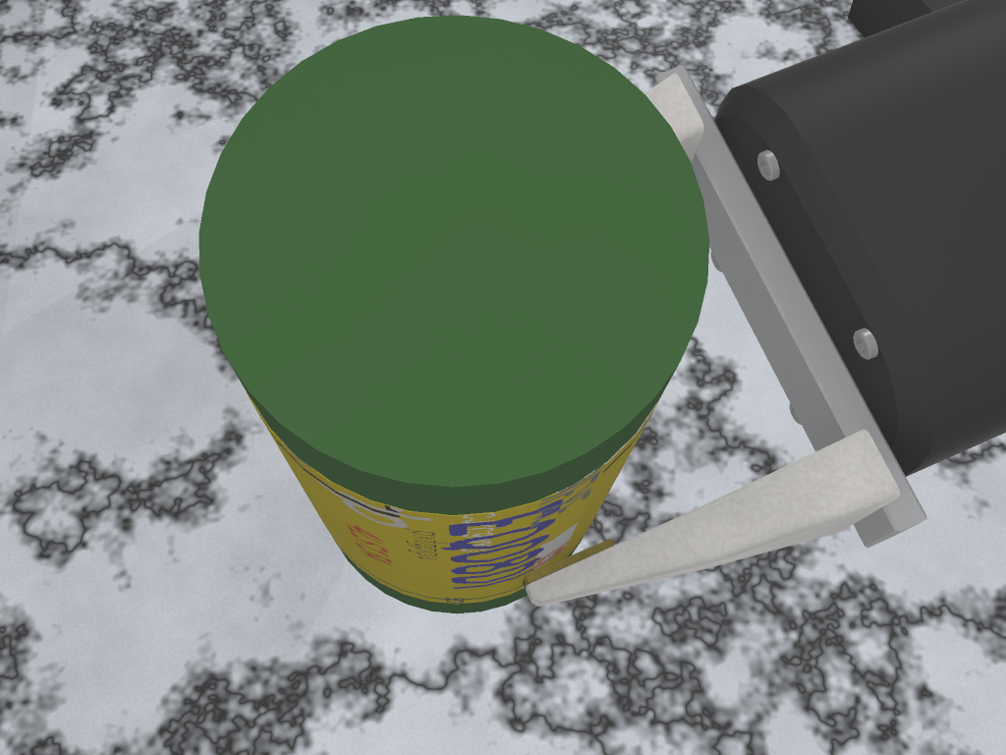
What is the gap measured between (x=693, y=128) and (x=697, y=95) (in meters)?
0.014

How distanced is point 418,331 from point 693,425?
12.30 inches

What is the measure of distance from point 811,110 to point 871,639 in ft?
0.771

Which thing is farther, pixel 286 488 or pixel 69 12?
pixel 69 12

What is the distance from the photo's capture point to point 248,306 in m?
0.127

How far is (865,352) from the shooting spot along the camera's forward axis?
0.194 m

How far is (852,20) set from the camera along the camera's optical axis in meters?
0.540

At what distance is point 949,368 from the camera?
0.190 metres

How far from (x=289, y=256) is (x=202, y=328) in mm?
335

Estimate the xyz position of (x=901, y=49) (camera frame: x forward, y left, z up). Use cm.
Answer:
(20.6, -6.7, 5.5)

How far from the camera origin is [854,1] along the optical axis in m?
0.534

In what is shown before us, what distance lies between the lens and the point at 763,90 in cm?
20.5

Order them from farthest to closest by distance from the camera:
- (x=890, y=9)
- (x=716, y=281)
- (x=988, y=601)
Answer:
(x=890, y=9)
(x=716, y=281)
(x=988, y=601)

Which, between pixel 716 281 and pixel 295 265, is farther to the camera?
pixel 716 281

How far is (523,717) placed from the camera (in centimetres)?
37.3

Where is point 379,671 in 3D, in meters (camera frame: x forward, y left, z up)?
(0.381, 0.038, -0.092)

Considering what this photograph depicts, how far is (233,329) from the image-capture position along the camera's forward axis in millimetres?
126
